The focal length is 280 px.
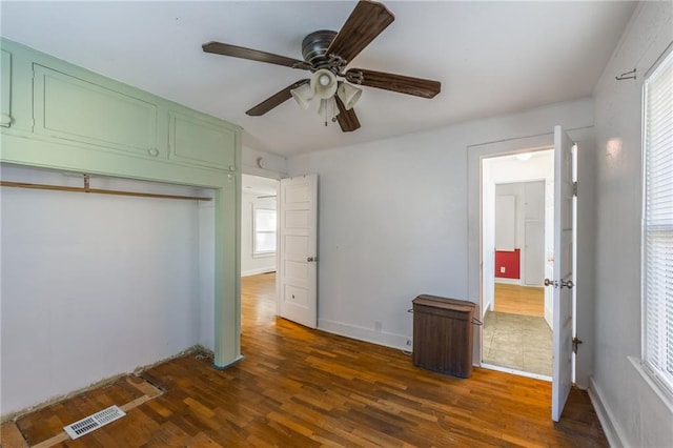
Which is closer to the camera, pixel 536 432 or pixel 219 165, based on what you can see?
pixel 536 432

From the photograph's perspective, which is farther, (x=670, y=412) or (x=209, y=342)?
(x=209, y=342)

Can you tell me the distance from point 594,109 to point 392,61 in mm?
1849

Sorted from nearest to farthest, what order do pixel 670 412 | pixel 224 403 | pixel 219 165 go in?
pixel 670 412 < pixel 224 403 < pixel 219 165

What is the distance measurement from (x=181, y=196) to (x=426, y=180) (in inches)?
105

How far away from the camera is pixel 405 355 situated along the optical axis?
309cm

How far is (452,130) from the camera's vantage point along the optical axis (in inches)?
118

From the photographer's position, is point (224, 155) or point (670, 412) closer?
point (670, 412)

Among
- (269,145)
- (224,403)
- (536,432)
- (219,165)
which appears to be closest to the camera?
(536,432)

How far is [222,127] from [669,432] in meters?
3.56

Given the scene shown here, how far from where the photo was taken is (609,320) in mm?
1948

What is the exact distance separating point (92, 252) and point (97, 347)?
2.72ft

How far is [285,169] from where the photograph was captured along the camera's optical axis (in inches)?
171

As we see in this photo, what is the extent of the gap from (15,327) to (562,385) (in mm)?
3995

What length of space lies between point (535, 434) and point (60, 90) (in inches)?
154

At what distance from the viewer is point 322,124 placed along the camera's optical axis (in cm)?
296

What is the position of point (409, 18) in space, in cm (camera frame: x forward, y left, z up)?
(145, -38, 106)

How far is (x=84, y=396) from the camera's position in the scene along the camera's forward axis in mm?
2309

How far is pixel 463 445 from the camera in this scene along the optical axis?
5.93 feet

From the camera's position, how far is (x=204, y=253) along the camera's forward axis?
322 centimetres

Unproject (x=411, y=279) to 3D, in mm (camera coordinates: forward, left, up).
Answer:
(3225, -860, -631)

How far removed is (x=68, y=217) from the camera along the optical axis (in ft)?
7.57

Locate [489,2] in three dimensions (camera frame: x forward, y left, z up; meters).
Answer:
(1.36, -0.74, 1.07)
